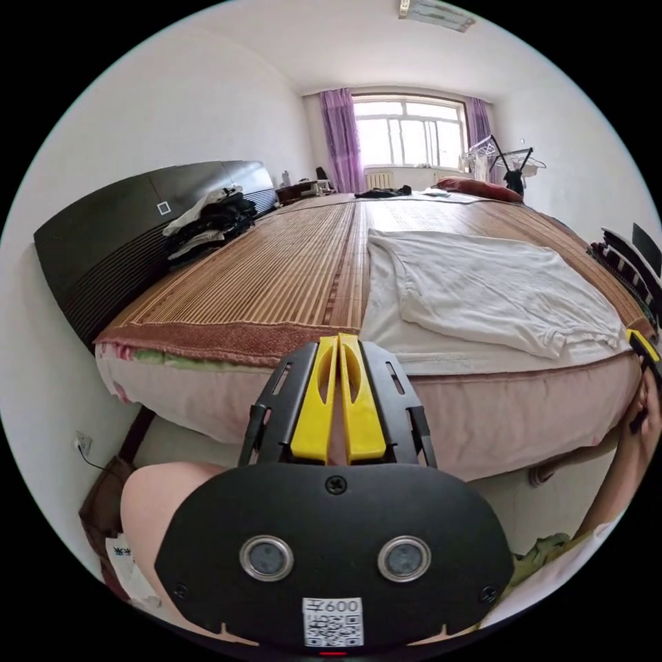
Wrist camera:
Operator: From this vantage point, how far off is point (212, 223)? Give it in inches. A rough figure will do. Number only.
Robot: 28
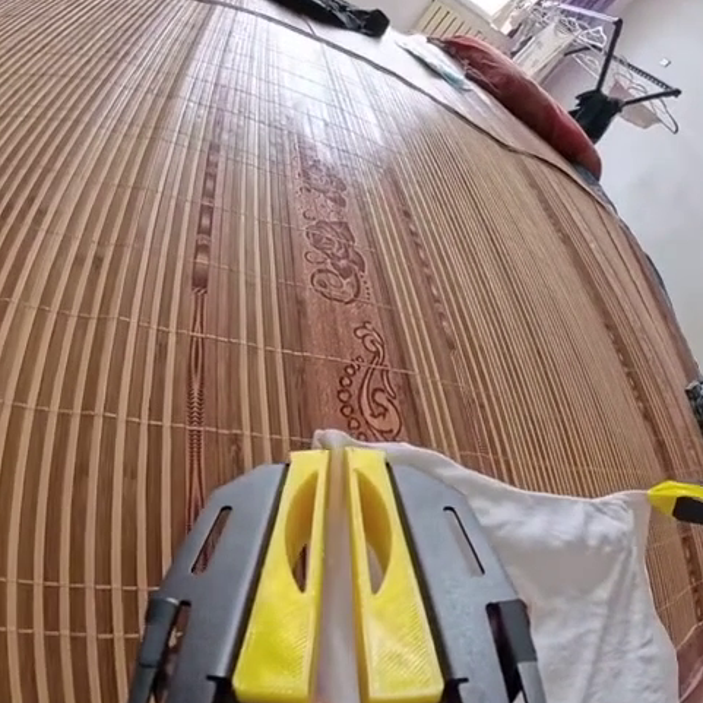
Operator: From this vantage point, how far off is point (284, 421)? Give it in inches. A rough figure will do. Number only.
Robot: 9
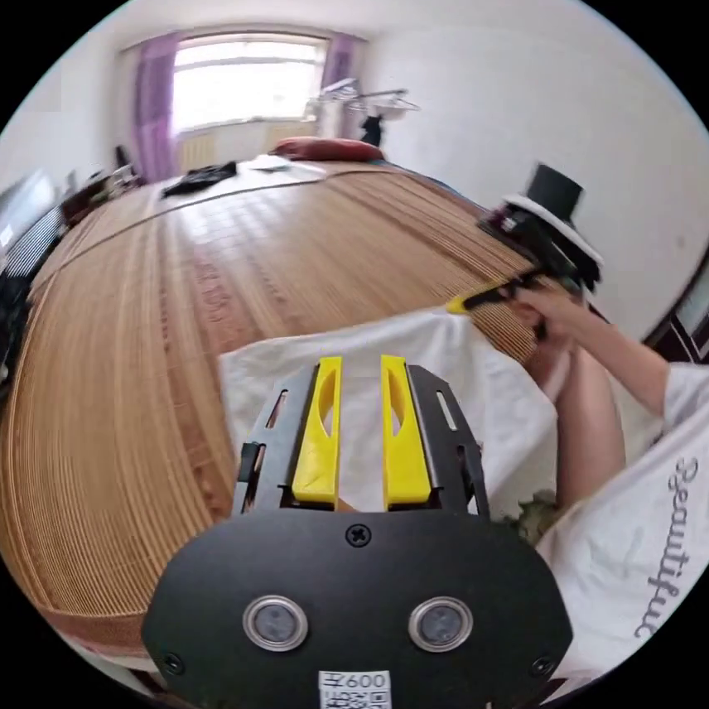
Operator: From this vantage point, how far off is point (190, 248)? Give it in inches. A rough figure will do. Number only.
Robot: 21
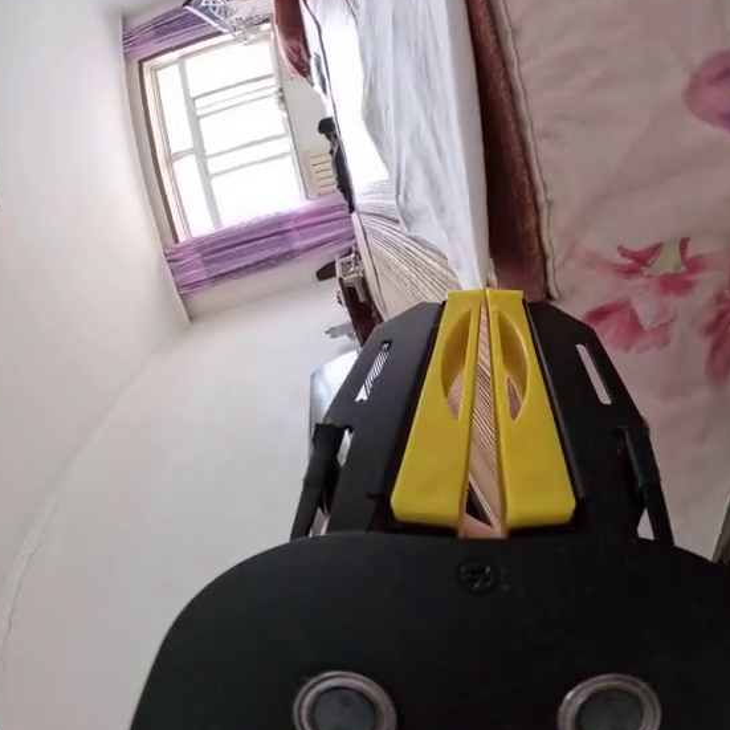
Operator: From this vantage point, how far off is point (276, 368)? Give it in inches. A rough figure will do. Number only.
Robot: 129
